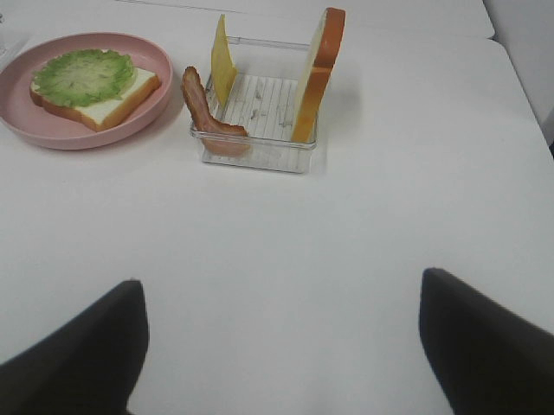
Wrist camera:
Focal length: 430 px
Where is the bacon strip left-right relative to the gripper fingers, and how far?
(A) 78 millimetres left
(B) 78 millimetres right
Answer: A
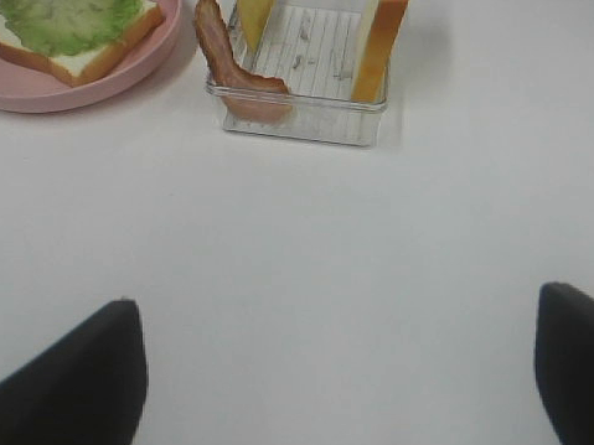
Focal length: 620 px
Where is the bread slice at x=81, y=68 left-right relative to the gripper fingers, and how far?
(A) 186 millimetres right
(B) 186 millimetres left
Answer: B
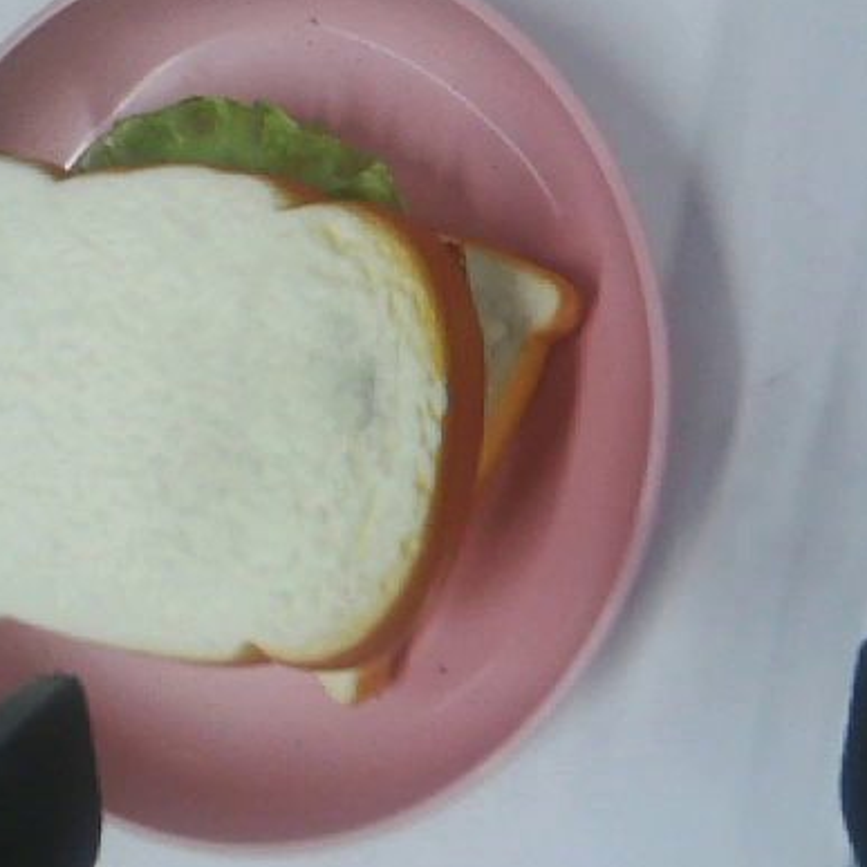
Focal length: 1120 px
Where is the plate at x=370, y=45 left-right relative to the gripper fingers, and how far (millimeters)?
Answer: 14 millimetres left
